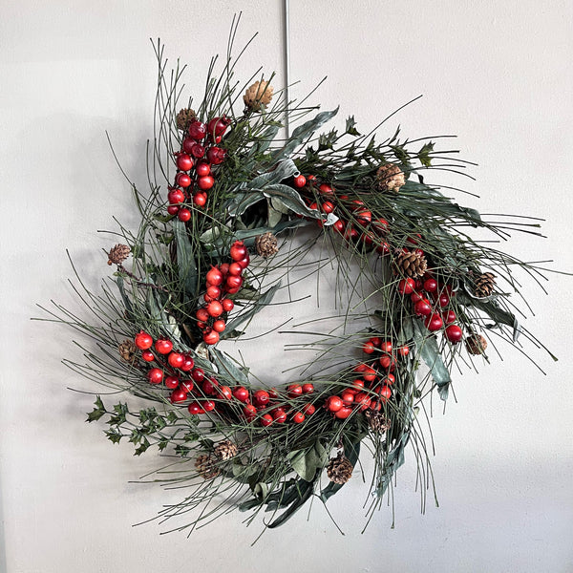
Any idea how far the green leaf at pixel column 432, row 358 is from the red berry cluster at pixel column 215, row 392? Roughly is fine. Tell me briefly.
Close to 22cm.
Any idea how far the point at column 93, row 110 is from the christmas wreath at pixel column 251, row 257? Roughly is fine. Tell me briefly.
Close to 24cm.
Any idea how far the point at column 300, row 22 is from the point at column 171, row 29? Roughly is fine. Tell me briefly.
Close to 14cm.
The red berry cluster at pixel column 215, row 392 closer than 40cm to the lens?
no
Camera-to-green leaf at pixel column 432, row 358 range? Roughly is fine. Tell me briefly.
That's 86cm.
